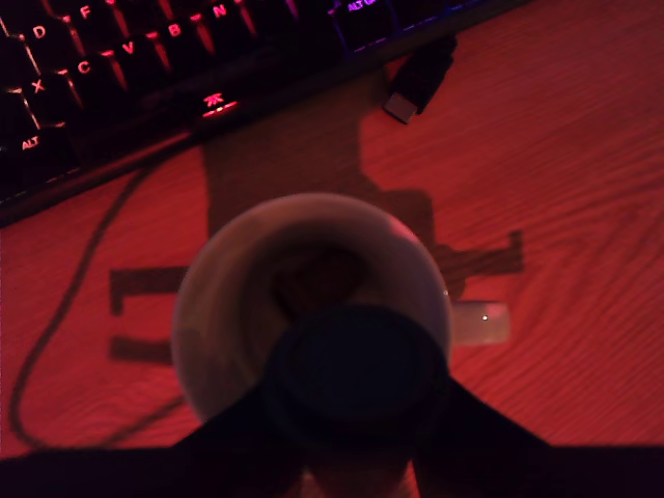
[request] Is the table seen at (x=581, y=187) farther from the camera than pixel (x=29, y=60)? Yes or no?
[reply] yes
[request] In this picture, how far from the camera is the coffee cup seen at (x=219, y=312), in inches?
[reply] Roughly 6.4 inches.
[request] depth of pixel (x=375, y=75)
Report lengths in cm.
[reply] 22.3 centimetres, roughly.
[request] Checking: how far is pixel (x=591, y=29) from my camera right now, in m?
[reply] That's 0.231 metres.
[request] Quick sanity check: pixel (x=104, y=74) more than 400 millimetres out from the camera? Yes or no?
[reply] no
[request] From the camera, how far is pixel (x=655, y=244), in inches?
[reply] Roughly 8.7 inches.
